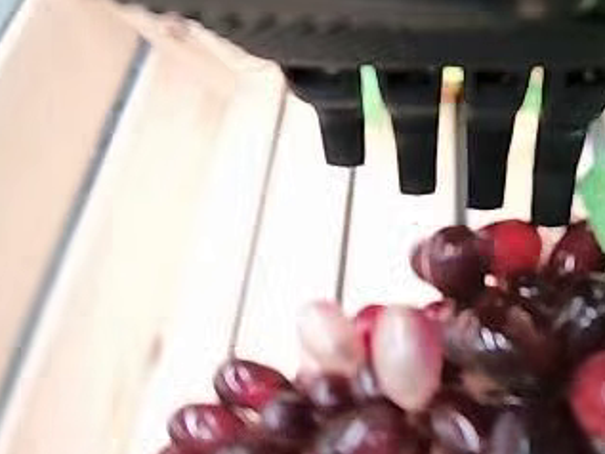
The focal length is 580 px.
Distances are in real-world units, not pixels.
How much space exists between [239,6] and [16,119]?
0.326 metres

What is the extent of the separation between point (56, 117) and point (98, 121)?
0.90 inches

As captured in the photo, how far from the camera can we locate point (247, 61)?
41.0 cm

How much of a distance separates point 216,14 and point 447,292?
0.137 metres

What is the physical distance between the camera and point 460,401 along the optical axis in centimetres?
18.3

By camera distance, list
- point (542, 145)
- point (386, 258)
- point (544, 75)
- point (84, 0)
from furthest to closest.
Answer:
point (84, 0), point (386, 258), point (542, 145), point (544, 75)

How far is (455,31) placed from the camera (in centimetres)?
7.1

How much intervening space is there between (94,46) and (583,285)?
1.119 ft

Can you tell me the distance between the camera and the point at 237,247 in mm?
323

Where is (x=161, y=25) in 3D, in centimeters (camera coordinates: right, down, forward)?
(-8.9, -13.4, 42.5)

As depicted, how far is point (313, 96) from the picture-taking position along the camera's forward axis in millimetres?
115

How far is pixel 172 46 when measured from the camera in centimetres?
43.4

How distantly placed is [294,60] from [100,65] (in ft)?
1.125

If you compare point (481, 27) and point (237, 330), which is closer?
point (481, 27)

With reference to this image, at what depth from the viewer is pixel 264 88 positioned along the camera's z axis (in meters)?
0.381

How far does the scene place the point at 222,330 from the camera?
30.1 cm

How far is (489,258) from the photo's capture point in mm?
185

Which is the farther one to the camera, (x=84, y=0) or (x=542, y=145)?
(x=84, y=0)

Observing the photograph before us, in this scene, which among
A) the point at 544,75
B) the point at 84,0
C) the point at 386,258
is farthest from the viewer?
the point at 84,0

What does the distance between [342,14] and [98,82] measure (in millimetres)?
359

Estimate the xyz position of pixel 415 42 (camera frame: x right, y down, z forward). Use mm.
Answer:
(15, -24, 76)

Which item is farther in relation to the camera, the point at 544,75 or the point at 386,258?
the point at 386,258

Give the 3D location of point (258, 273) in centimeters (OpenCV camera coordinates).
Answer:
(-2.0, 2.3, 30.3)
